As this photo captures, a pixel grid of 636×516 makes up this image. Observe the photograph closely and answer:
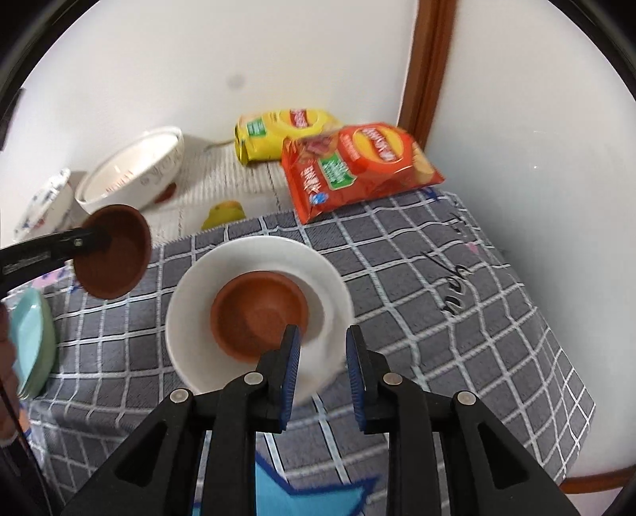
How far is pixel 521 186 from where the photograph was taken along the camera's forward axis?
28.0 cm

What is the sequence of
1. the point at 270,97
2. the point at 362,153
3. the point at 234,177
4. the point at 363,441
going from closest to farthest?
1. the point at 363,441
2. the point at 362,153
3. the point at 234,177
4. the point at 270,97

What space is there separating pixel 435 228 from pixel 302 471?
0.279 m

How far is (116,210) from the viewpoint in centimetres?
13.3

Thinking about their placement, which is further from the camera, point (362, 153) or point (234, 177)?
point (234, 177)

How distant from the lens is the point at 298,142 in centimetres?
25.7

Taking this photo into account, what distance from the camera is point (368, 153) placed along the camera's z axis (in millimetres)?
262

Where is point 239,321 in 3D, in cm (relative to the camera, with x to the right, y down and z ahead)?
(-6.4, 3.8, 17.6)

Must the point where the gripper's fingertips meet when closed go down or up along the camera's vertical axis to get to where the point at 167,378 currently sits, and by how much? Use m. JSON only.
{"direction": "down", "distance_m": 0.056}

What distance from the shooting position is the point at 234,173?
12.72 inches

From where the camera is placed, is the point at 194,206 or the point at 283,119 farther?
the point at 283,119

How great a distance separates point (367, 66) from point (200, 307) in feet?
1.619

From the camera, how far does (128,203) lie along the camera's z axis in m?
0.232

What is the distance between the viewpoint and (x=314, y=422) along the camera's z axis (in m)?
0.156

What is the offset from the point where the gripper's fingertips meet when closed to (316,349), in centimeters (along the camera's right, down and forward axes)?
(-0.6, 1.9, 3.7)

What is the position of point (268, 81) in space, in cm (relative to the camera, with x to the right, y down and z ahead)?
(-9.6, -33.3, 32.7)

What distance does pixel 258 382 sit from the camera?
2.93 inches

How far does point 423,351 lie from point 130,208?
0.257 metres

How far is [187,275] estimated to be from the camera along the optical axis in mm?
156

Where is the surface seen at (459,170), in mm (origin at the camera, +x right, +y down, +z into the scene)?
(272, -201, 404)

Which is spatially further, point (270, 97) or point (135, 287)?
point (270, 97)

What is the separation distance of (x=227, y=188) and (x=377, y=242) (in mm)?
210

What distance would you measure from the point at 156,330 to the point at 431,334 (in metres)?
0.247

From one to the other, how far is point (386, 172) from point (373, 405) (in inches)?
9.95

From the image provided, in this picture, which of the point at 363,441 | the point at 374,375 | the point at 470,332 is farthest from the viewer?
the point at 470,332

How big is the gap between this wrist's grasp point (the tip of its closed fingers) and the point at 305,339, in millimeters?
51

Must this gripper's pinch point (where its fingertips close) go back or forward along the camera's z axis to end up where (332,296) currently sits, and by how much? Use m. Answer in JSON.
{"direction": "forward", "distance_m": 0.038}
